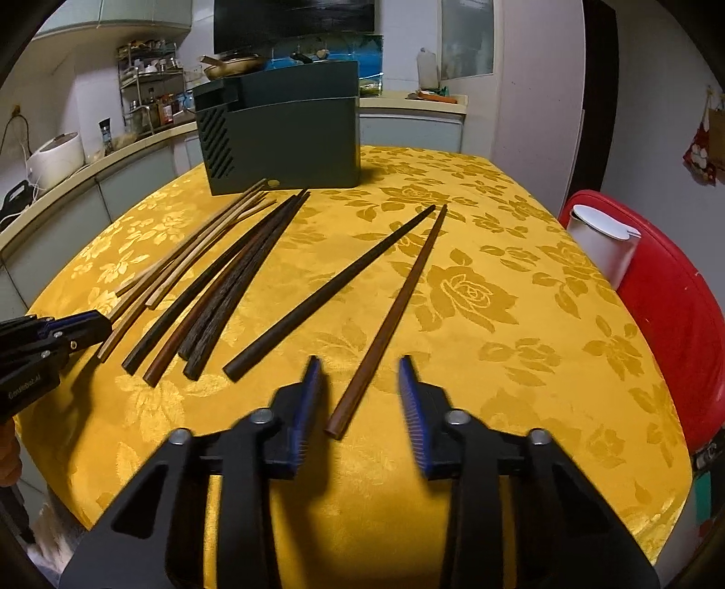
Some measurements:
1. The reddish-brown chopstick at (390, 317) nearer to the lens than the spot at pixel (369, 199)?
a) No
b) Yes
b) Yes
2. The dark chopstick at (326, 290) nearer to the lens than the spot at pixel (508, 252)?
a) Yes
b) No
a) Yes
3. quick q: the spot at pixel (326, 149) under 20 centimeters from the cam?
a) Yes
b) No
b) No
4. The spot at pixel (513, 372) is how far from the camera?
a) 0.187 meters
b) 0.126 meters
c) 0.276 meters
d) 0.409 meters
b) 0.126 meters
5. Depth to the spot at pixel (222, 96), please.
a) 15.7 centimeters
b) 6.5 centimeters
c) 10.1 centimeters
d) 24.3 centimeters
d) 24.3 centimeters
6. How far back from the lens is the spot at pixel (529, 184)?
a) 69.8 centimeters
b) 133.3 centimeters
a) 69.8 centimeters
